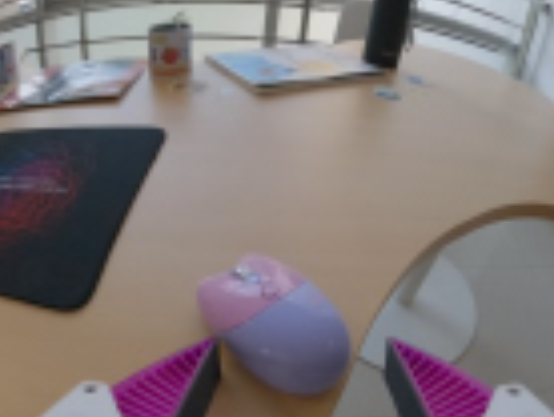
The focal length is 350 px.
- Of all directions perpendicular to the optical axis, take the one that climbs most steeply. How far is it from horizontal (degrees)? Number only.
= 49
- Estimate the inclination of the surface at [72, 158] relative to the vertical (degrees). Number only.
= 90
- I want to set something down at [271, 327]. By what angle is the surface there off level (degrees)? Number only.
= 17
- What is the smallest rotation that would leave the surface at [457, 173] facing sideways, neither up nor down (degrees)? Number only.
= 90
